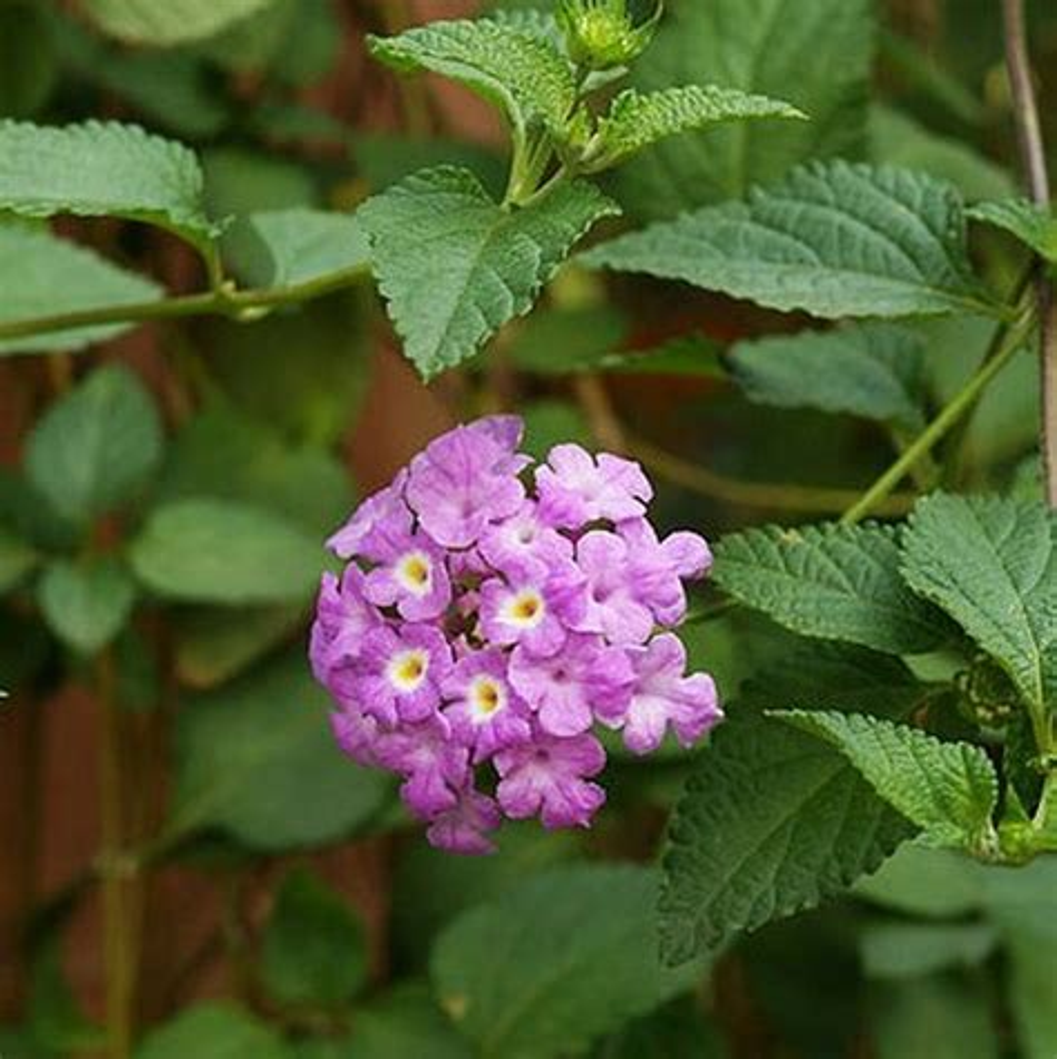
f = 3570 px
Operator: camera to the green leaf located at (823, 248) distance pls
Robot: 267 mm
